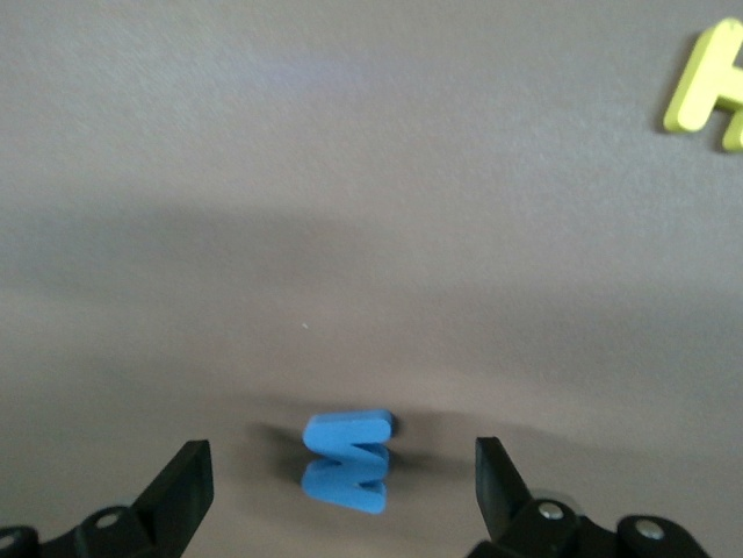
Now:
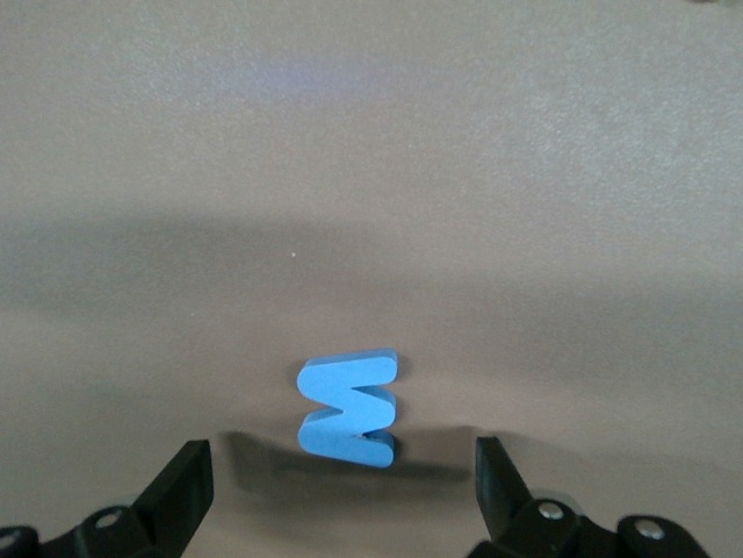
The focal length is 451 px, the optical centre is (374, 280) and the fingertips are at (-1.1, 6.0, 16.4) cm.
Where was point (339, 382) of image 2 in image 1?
[340, 438]
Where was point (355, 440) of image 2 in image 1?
[352, 487]
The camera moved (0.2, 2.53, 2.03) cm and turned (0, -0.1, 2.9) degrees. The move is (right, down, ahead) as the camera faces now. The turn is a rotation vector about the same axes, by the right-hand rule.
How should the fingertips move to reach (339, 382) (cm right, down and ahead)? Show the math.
Match in image 1: (340, 438)
Lens distortion: small
With the camera's turn undone = (340, 438) rotated by (0, 0.1, -2.9) degrees = (349, 439)
Disparity in y = 439 − 382 = 57 px
Pixels from centre = 439 − 280 = 159 px
Depth = (focal length × move down − pixels from centre × move ahead) ÷ disparity = (451 × 2.53 − 159 × 2.03) ÷ 57 = (1141.03 − 322.77) ÷ 57 = 818.26 ÷ 57 = 14.4 cm
Right of the camera = (x − centre x) × depth ÷ focal length = (339 − 374) × 14.4 ÷ 451 = -1.1 cm
Down from the camera = (y − centre y) × depth ÷ focal length = (382 − 280) × 14.4 ÷ 451 = 3.3 cm
From the fingertips = (right, down, depth) − fingertips = (-1.1, 3.3, 14.4) − (-1.1, 6.0, 16.4) = (0.0, -2.7, -2.0) cm
Between the fingers? no
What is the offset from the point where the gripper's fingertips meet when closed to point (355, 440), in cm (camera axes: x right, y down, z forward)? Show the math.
Match in image 1: (352, 487)
Lens distortion: small
With the camera's turn undone = (352, 487) rotated by (0, 0.1, -2.9) degrees = (363, 488)
Disparity in y = 488 − 440 = 48 px
Pixels from centre = 488 − 280 = 208 px
Depth = (focal length × move down − pixels from centre × move ahead) ÷ disparity = (451 × 2.53 − 208 × 2.03) ÷ 48 = (1141.03 − 422.24) ÷ 48 = 718.79 ÷ 48 = 15.0 cm
Right of the camera = (x − centre x) × depth ÷ focal length = (355 − 374) × 15.0 ÷ 451 = -0.6 cm
Down from the camera = (y − centre y) × depth ÷ focal length = (440 − 280) × 15.0 ÷ 451 = 5.3 cm
From the fingertips = (right, down, depth) − fingertips = (-0.6, 5.3, 15.0) − (-1.1, 6.0, 16.4) = (0.5, -0.7, -1.4) cm
Between the fingers? yes
